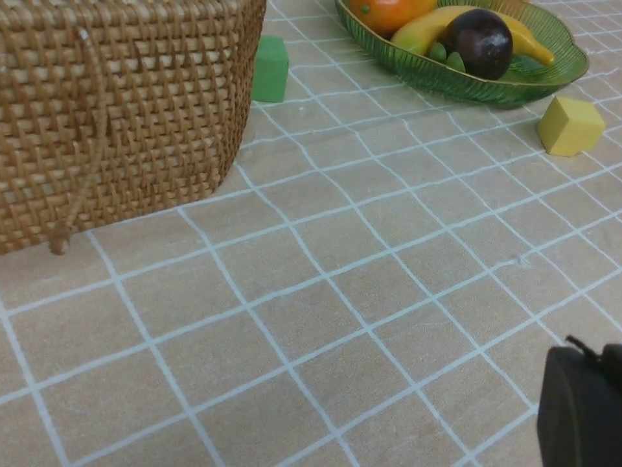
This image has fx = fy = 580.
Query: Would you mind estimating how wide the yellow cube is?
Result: Looks like 5.0 cm.
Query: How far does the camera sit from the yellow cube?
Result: It's about 48.3 cm away.
